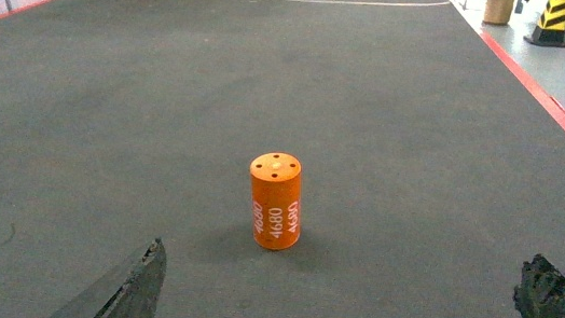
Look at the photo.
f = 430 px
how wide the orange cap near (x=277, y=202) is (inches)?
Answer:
1.7 in
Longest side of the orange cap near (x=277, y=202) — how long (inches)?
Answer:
3.6 in
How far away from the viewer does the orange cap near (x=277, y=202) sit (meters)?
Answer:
0.373 m
